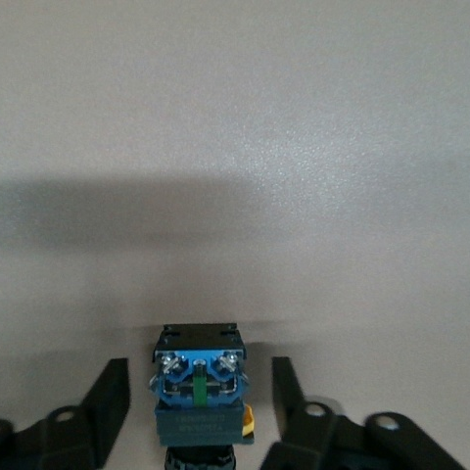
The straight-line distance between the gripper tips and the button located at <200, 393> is 2.7 centimeters.
